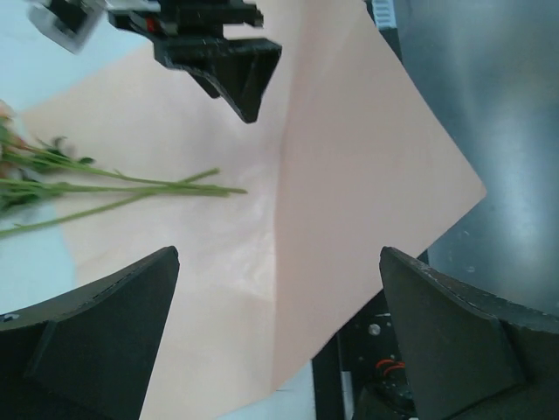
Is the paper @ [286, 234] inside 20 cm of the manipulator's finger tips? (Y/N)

N

